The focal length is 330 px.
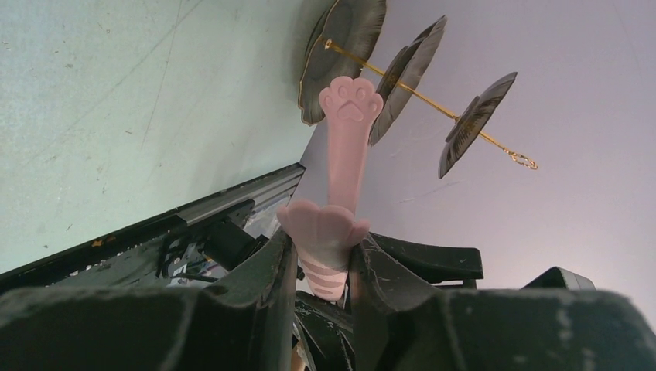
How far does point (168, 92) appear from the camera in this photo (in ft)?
0.957

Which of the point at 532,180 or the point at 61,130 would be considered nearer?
the point at 61,130

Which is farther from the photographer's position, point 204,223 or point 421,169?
point 421,169

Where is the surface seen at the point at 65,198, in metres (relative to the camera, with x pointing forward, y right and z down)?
(0.259, -0.209, 0.009)

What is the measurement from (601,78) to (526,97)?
0.112 meters

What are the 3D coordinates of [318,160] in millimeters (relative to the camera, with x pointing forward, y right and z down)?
(775, -28, -60)

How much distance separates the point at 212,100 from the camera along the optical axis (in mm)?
352

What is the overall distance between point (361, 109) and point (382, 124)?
0.427m

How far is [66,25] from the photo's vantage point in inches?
7.65

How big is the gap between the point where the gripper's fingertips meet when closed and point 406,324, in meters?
0.105

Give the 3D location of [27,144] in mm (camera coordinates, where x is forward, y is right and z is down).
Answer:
(212, -195, -27)

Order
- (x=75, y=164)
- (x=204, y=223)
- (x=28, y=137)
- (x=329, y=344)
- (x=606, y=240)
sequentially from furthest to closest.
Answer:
(x=606, y=240), (x=204, y=223), (x=75, y=164), (x=28, y=137), (x=329, y=344)

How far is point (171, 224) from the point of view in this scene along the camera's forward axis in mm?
415

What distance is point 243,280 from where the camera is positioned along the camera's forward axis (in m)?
0.079

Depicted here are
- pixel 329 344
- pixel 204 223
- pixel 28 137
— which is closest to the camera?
pixel 329 344

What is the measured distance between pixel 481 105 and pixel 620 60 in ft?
1.072

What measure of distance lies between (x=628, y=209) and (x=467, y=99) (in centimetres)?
34.1

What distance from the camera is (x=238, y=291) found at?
0.233 feet

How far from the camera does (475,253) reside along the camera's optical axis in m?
0.237

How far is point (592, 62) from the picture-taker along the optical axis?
55.2cm

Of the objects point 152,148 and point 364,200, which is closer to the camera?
point 152,148

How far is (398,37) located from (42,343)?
0.708m

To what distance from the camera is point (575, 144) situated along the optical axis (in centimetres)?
58.9

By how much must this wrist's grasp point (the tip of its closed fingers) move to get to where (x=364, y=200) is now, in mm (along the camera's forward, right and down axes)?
(607, 80, 15)

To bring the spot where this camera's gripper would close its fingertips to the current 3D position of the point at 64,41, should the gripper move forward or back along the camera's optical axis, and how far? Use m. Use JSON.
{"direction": "forward", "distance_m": 0.048}

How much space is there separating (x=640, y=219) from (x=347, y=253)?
70.5 centimetres

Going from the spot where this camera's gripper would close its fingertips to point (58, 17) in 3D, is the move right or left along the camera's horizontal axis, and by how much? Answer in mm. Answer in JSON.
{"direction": "left", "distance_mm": 153}
